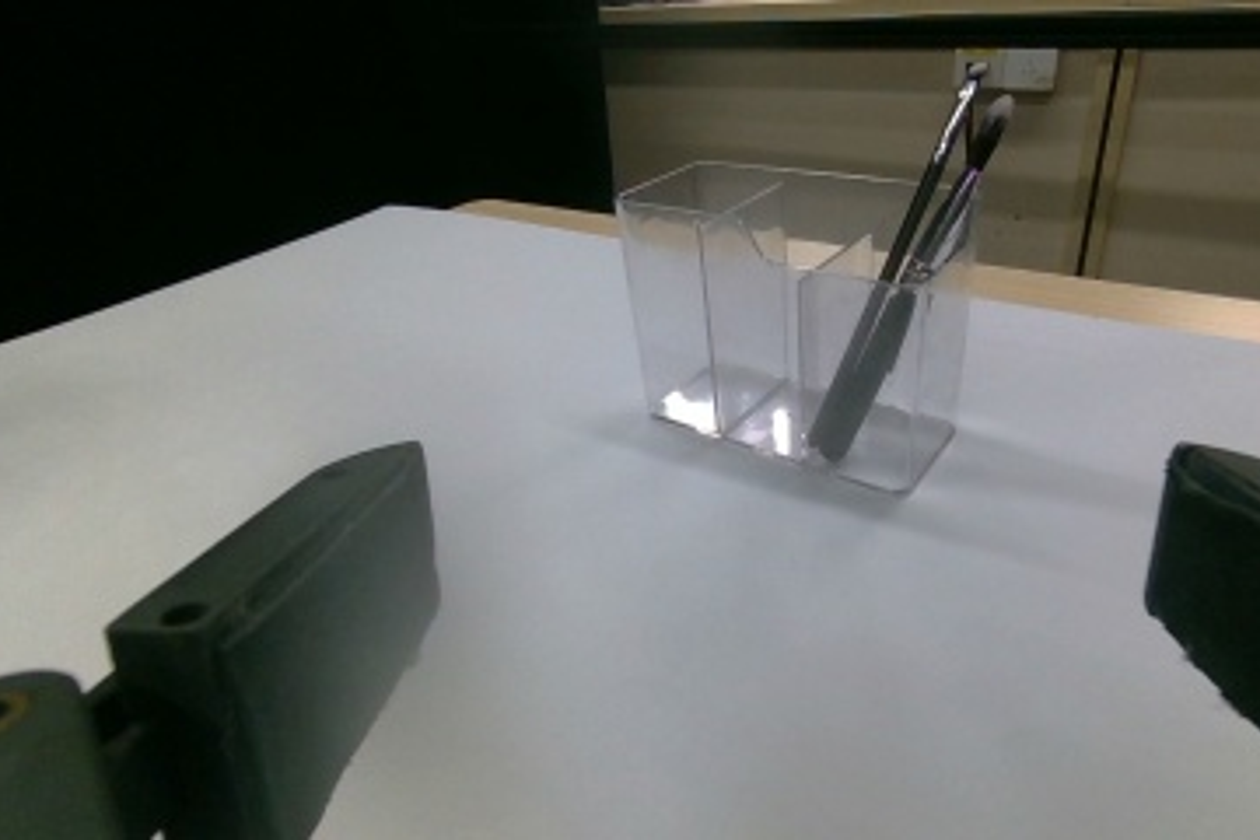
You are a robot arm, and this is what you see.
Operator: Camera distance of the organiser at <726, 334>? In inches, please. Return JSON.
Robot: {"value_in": 11.5}
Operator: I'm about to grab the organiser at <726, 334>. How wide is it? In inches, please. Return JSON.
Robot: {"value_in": 5.1}
